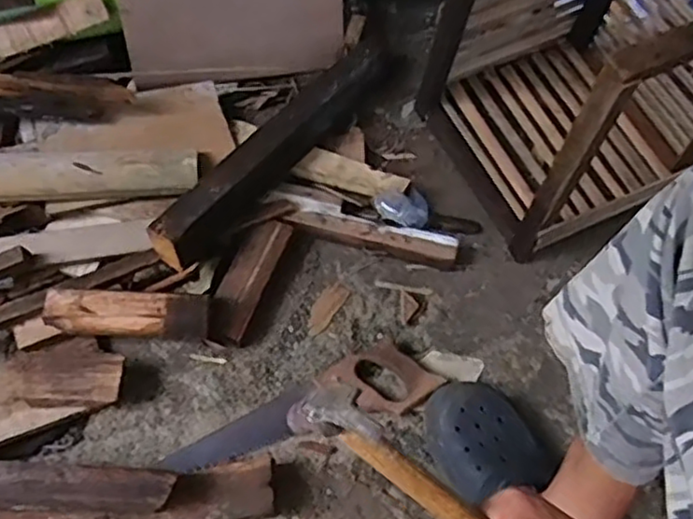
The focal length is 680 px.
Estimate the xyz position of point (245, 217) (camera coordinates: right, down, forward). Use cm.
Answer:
(-14.3, -6.0, 96.2)

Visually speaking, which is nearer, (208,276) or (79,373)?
(79,373)

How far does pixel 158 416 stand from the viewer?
85.7 centimetres

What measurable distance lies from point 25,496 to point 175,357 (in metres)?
0.240

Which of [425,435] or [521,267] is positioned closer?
[425,435]

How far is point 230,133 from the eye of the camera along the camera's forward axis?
3.267 ft

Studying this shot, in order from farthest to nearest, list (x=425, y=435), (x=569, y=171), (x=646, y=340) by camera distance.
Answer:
(x=425, y=435)
(x=569, y=171)
(x=646, y=340)

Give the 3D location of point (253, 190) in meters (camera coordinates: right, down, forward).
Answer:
(-0.136, -0.100, 0.993)

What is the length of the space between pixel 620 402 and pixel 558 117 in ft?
1.858

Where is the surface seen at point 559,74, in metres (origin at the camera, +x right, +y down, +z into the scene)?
(0.329, -0.286, 1.050)

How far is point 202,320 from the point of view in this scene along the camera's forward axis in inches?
32.87

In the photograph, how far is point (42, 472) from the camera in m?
0.717

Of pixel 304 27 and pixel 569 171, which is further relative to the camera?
pixel 304 27

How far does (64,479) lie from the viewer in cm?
71.5

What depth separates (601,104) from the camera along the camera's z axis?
66.3 centimetres

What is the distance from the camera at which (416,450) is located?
859mm

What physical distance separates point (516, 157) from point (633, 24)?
251 millimetres

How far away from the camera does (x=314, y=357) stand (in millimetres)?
892

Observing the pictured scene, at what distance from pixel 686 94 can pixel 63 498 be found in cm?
92.3

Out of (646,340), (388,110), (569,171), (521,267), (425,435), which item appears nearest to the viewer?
(646,340)

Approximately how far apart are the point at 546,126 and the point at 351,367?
1.538 ft

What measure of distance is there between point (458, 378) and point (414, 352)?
69 mm

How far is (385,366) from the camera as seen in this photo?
2.855ft
